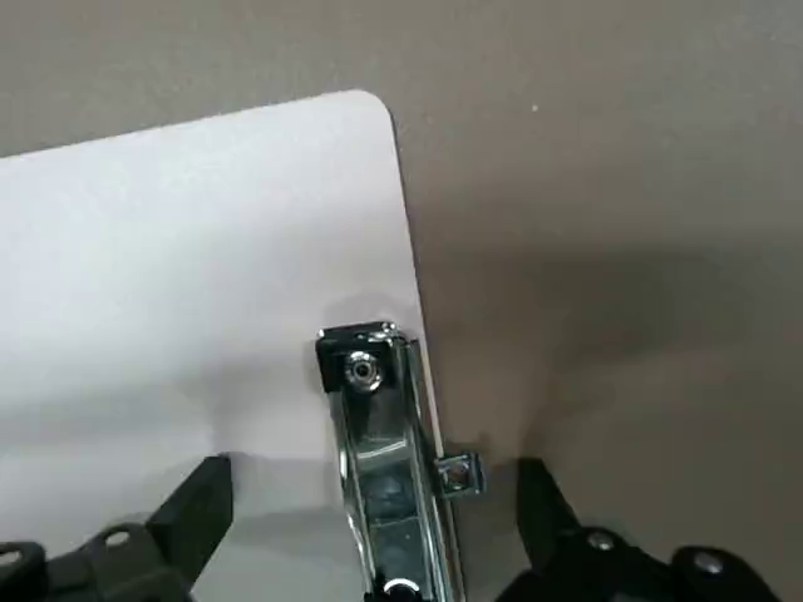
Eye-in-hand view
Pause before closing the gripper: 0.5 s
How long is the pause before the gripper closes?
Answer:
0.5 s
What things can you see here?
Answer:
A shiny metal device, a flat white sheet or board with a rounded corner, and two black gripper fingers over a brownish-grey surface.
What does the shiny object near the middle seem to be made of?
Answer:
It seems to be made of polished, chrome-like metal.
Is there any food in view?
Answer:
No, there isn't.
Would you say the metal clip at x=389, y=463 is less than 1.1 centimeters from the gripper's fingertips? Reply YES or NO.
Answer:
NO
